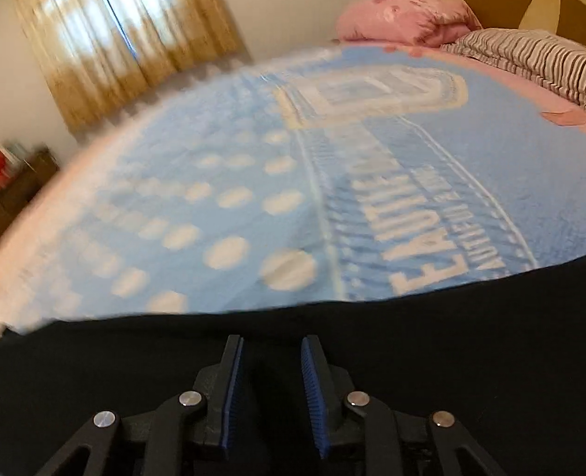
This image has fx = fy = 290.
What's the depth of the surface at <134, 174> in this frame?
approximately 0.432 metres
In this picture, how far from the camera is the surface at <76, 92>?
approximately 1.586 metres
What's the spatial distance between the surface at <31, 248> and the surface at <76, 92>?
approximately 2.086 metres
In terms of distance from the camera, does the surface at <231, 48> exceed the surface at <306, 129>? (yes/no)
yes
